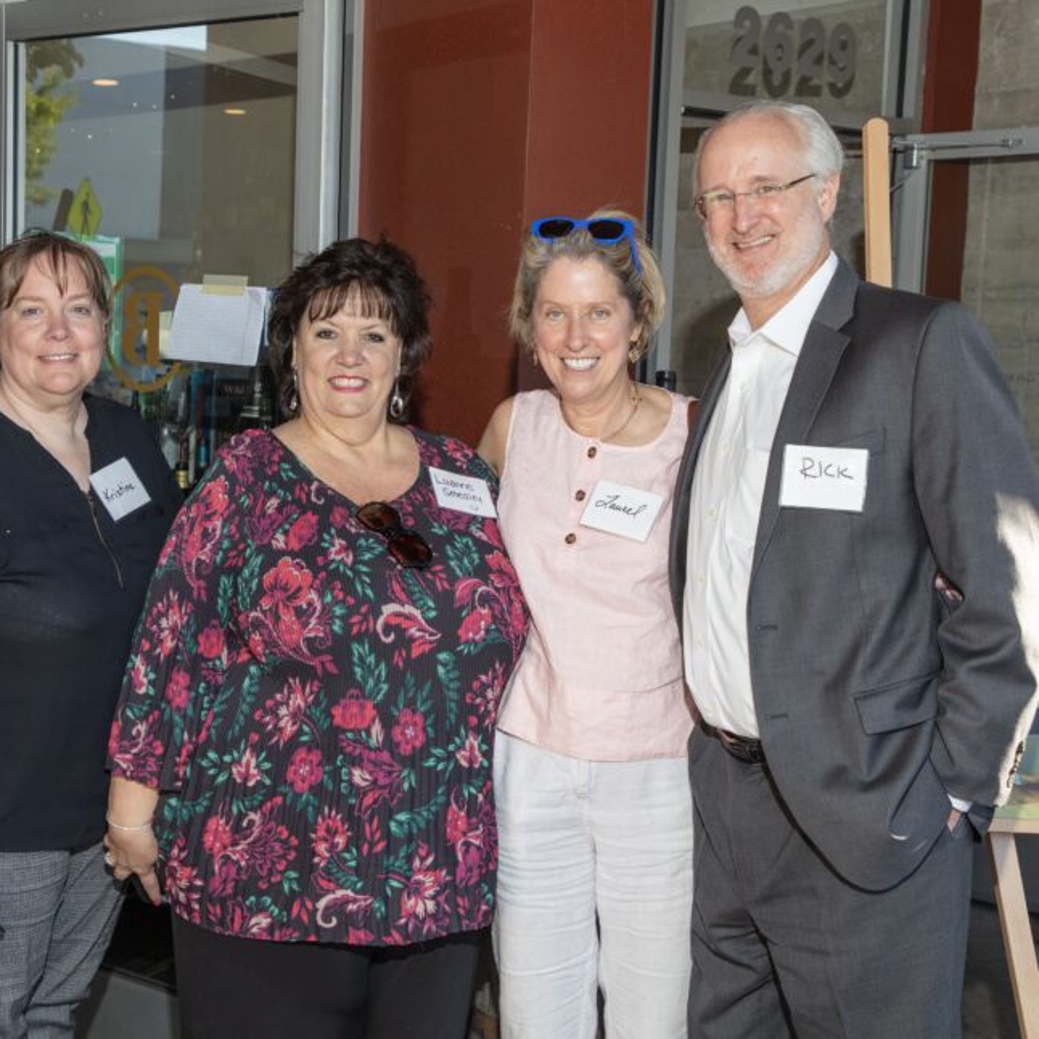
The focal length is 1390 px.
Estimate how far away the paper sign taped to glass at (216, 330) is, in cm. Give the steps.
Endpoints: (169, 326), (265, 325)
Actual size ≈ 22.7 cm
Apparent size = √((265 − 169)² + (326 − 325)²) = 96 px
Distance = focal length × actual size ÷ apparent size = 1390 × 22.7 ÷ 96 = 328.7 cm
